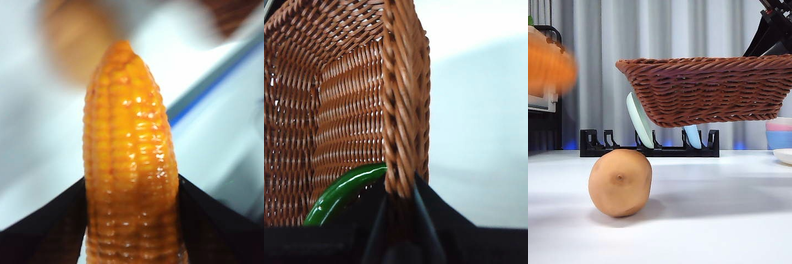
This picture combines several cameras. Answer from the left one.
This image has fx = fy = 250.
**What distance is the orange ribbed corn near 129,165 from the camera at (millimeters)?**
About 98 millimeters.

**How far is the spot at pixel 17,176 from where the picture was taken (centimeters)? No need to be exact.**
About 23 centimeters.

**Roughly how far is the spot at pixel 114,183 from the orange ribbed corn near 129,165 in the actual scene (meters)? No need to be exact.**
About 0.01 meters.

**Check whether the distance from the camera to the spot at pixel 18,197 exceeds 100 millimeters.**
Yes.

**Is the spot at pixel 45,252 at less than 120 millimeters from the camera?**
Yes.

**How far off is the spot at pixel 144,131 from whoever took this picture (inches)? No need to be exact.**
About 4 inches.

